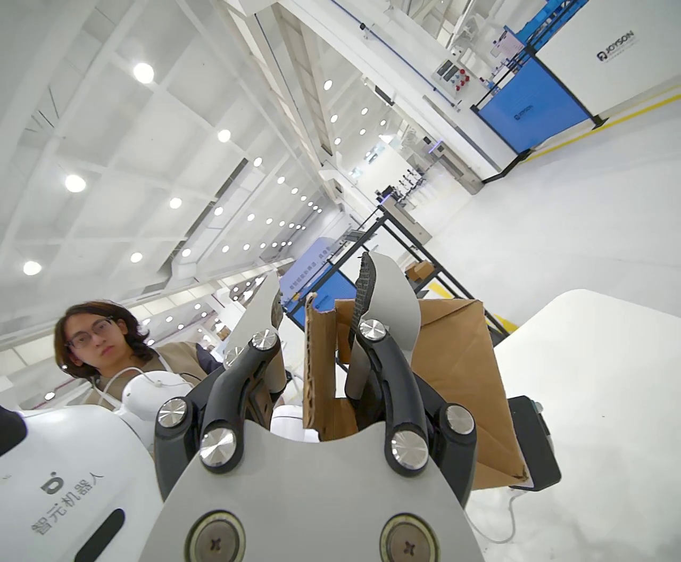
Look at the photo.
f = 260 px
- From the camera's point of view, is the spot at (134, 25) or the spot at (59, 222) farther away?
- the spot at (59, 222)
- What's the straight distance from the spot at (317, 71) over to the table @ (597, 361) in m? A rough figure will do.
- 4.7m
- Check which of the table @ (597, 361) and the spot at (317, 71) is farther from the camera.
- the spot at (317, 71)
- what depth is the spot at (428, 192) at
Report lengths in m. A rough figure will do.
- 5.2m
